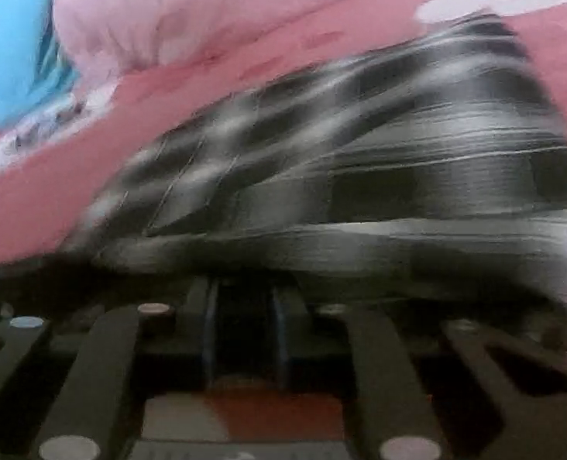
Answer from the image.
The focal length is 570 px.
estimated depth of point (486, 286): 13.8 cm.
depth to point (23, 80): 76.4 cm.
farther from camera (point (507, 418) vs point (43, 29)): Point (43, 29).
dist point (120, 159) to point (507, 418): 43.1 cm.
